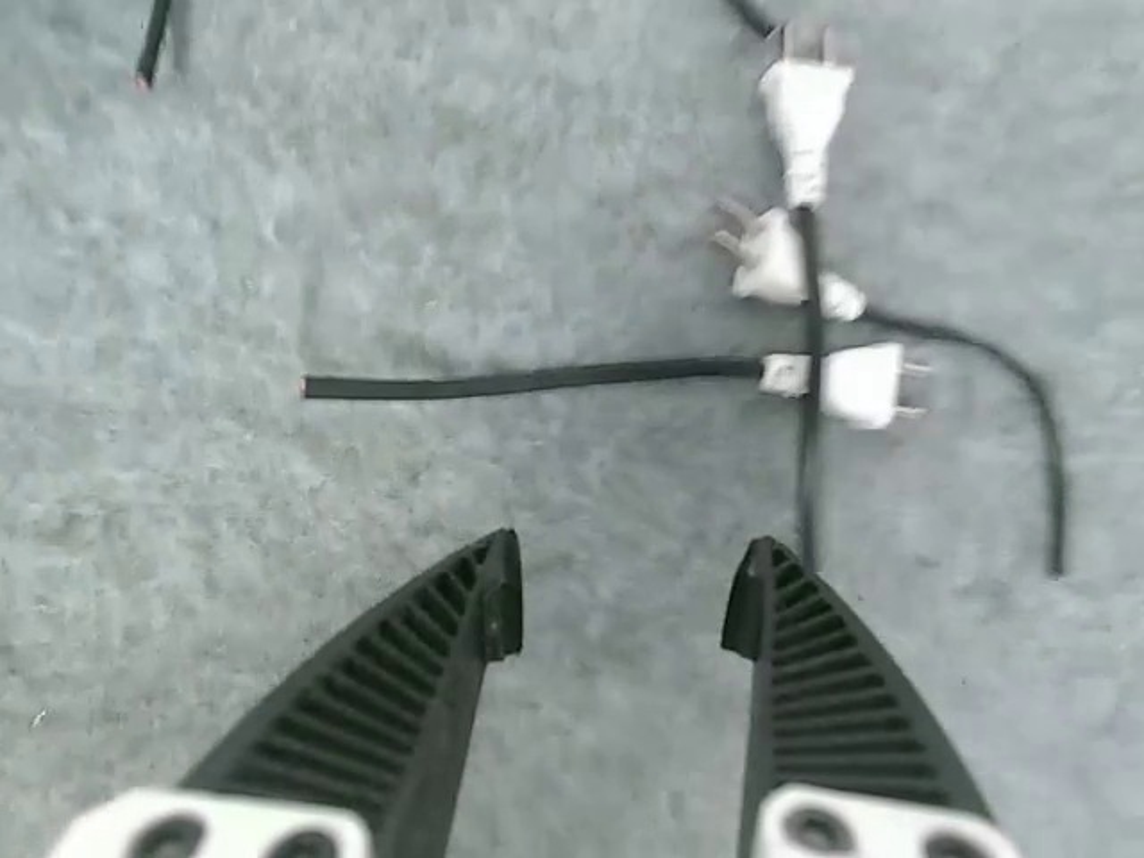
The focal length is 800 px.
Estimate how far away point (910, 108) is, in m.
0.25
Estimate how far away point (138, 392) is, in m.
0.20
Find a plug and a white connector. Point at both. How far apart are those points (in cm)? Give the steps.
Plug: pixel (805, 90), depth ≈ 22.7 cm
White connector: pixel (769, 251), depth ≈ 22.5 cm
Difference in the image plane ≈ 4.7 cm
Depth difference = 22.7 − 22.5 = 0.2 cm
Straight-line distance = √(difference in the image plane² + depth difference²) = √(4.7² + 0.2²) = 4.7 cm
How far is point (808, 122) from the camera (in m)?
0.23
